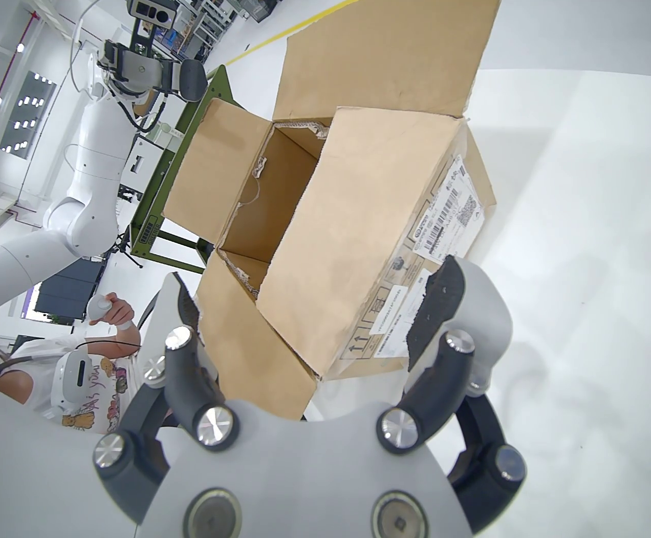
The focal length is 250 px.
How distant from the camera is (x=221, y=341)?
0.309 meters

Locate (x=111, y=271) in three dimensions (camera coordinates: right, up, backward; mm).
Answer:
(-3948, -47, -4179)

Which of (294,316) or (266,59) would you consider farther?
(266,59)

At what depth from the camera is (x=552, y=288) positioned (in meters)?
0.239

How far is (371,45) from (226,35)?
19.311 feet

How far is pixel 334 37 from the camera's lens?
25.5 centimetres

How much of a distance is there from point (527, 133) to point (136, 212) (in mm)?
1263

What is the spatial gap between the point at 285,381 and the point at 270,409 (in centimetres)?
3.1

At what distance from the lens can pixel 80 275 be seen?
3.748m

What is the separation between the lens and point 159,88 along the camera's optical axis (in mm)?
345

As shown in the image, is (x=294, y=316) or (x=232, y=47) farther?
(x=232, y=47)

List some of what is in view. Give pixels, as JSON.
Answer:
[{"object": "green metal stand", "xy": [166, 166]}]

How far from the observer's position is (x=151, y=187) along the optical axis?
960mm

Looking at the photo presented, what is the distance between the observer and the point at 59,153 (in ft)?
12.889

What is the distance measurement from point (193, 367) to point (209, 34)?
5974mm

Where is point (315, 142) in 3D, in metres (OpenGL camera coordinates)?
(-0.018, 0.192, -0.358)

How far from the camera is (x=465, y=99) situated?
16.5 cm

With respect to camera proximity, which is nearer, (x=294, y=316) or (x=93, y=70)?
(x=294, y=316)
